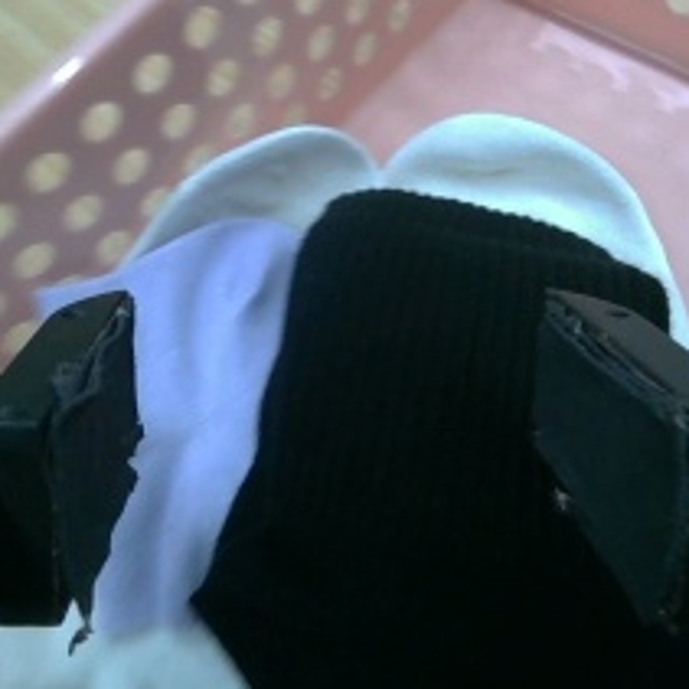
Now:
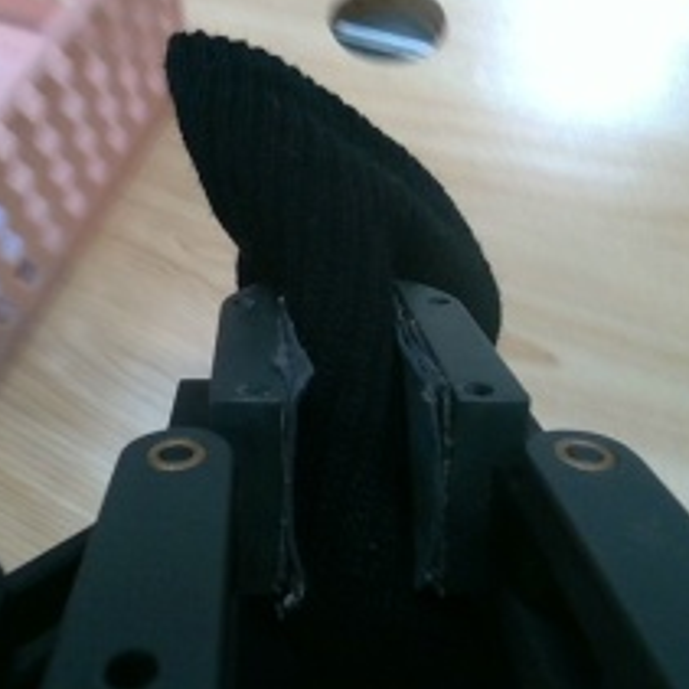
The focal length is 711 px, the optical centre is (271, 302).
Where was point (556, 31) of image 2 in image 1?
out of view
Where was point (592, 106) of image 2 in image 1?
out of view
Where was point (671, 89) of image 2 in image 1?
out of view
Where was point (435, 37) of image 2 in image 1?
out of view
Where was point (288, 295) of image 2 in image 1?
moved
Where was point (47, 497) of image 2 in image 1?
out of view
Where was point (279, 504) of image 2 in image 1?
on the gripper
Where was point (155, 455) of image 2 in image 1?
on the gripper
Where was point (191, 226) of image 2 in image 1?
out of view
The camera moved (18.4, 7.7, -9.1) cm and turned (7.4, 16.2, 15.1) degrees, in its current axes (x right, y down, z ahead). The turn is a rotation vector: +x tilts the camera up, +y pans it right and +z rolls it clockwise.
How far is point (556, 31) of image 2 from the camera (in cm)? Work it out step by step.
Same point in image 1: out of view, so can't triangulate
Depth by eye: about 29.1 cm
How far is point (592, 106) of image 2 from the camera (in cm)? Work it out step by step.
Same point in image 1: out of view, so can't triangulate
Depth by eye: about 27.2 cm
